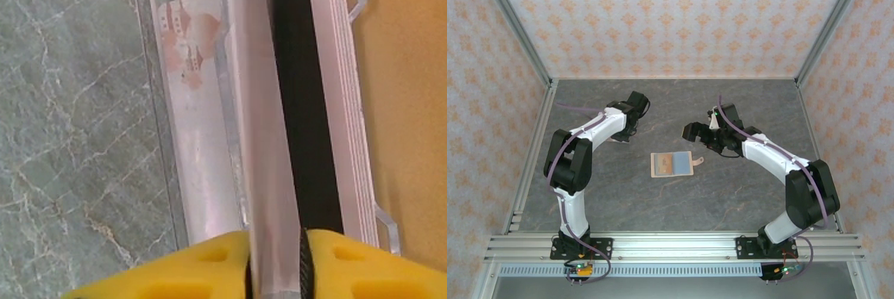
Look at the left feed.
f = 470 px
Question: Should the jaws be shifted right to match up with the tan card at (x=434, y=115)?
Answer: Yes

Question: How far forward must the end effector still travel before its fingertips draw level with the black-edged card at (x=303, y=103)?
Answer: Approx. 3.0 cm

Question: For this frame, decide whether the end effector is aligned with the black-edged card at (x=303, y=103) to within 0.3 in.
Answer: No

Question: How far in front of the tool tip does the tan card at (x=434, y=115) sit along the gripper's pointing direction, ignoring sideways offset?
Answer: Approx. 3.3 cm

